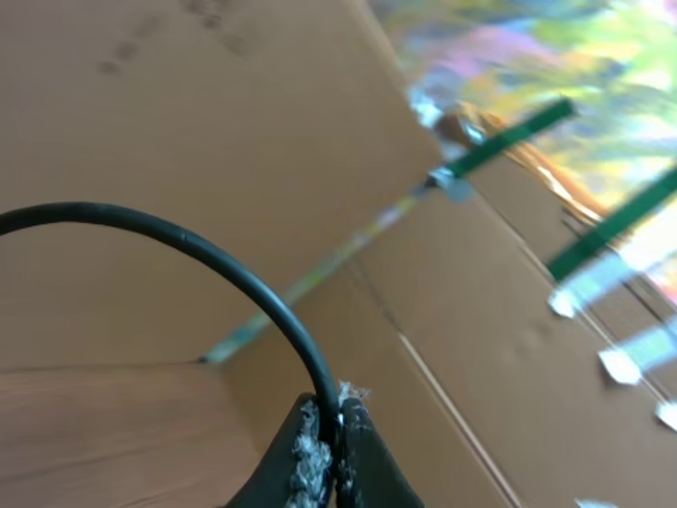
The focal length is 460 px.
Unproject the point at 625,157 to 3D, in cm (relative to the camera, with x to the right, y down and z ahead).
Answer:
(53.6, -18.0, 85.3)

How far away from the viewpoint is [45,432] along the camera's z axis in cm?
70.1

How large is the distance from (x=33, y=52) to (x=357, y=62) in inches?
14.90

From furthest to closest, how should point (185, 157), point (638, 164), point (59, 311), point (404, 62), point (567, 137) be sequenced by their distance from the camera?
point (404, 62) > point (567, 137) > point (638, 164) > point (59, 311) > point (185, 157)

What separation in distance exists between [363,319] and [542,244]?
1.305ft

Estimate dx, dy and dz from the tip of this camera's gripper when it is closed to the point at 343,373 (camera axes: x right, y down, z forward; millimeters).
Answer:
(12, 229, 917)

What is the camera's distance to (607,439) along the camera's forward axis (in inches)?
30.78

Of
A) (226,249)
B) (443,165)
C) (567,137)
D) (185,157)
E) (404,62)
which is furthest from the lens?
(404,62)

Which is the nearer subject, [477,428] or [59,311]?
[59,311]

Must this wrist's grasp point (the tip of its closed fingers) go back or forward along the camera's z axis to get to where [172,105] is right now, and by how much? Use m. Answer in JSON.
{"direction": "forward", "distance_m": 0.419}

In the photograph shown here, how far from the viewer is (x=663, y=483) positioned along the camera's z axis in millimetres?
739

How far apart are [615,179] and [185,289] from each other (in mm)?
822

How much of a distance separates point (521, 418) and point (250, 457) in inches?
23.20

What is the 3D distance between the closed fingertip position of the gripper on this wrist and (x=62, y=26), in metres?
0.448

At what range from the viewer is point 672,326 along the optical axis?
772 mm

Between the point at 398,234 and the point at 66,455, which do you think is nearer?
the point at 66,455

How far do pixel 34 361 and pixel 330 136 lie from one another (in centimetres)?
60.7

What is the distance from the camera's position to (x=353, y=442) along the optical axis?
0.233 ft

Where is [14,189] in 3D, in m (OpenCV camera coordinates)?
(-0.349, -0.069, 0.487)

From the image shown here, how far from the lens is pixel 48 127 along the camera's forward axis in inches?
17.96

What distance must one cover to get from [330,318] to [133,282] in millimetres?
457

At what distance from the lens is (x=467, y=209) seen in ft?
3.156

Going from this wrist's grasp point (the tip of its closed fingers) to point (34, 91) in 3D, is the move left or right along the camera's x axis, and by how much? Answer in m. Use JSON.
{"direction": "left", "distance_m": 0.282}

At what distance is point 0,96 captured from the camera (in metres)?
0.411

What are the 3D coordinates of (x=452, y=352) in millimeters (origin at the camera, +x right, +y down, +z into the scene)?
(227, 196, 919)

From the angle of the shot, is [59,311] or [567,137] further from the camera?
[567,137]

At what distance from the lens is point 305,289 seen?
1091 mm
